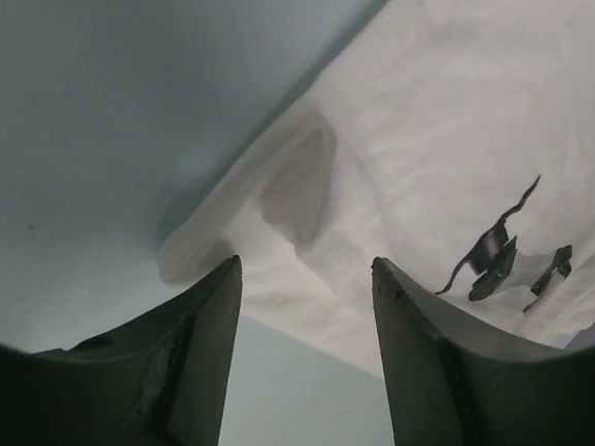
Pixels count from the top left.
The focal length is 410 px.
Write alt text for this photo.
A pale, creased piece of fabric lies on a plain surface in front of dark gripper fingers.

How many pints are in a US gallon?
There are 8 US pints in a US gallon.

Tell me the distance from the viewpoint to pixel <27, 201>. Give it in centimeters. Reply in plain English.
It's about 11.9 cm away.

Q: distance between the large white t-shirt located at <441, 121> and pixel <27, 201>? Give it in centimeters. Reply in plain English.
Somewhere around 17.4 cm.

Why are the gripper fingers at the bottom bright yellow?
They aren't yellow; the gripper fingers at the bottom are black.

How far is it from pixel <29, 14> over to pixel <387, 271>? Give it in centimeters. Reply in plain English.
I'd say 11.6 cm.

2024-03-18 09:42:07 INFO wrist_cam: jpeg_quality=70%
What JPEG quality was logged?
The logged JPEG quality was 70%.

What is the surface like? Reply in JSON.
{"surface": "smooth, plain", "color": "grey"}

